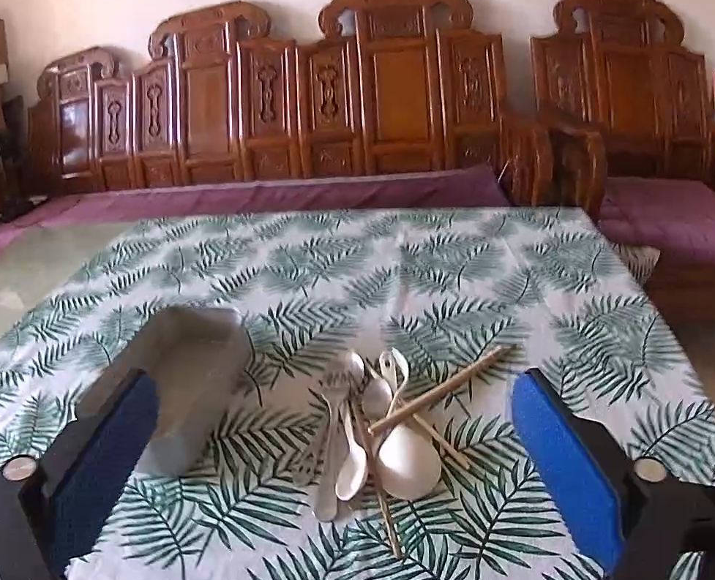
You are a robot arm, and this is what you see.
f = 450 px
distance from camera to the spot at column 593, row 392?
Roughly 0.409 metres.
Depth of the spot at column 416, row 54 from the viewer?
Roughly 1.320 metres.
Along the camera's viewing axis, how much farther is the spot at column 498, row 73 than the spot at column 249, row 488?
Roughly 0.939 metres.
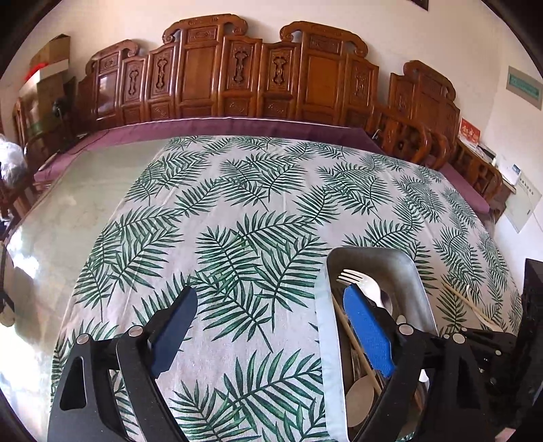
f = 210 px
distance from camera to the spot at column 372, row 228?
Roughly 0.324 metres.
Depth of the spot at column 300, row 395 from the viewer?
Roughly 0.153 metres.
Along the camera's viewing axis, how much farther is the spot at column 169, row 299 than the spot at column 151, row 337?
Roughly 0.144 metres.
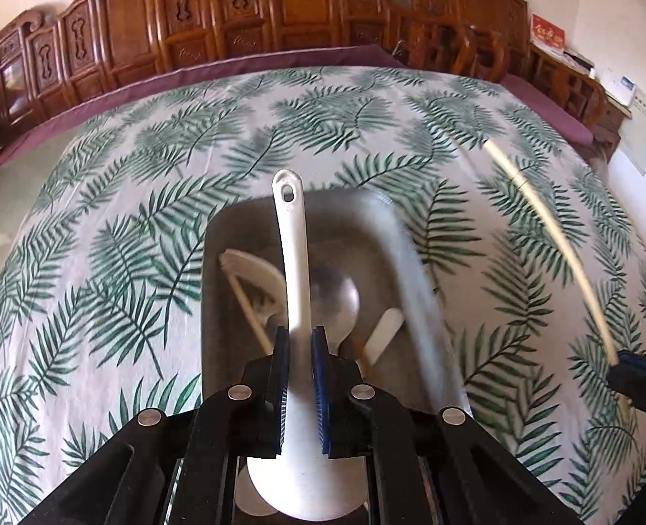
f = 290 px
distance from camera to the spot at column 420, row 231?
Roughly 0.244 metres.
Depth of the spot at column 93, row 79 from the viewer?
Roughly 0.758 metres.
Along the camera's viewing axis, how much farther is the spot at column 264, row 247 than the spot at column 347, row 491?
Roughly 0.127 metres.
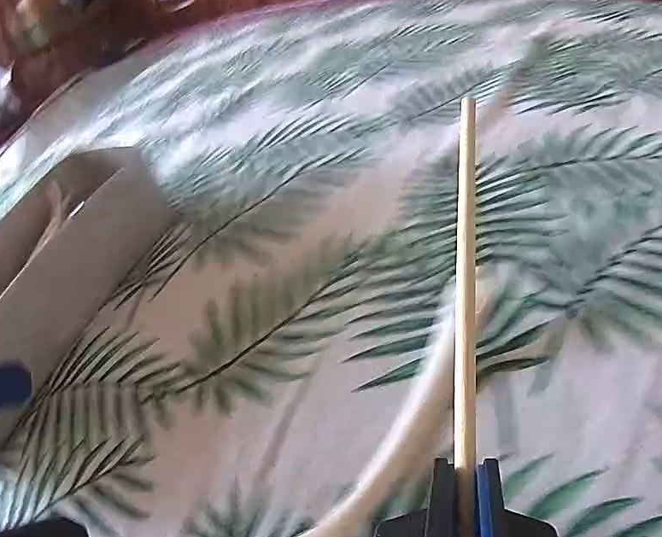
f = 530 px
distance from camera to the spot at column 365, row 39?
Roughly 0.501 metres.
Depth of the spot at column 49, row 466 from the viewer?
Roughly 0.215 metres.
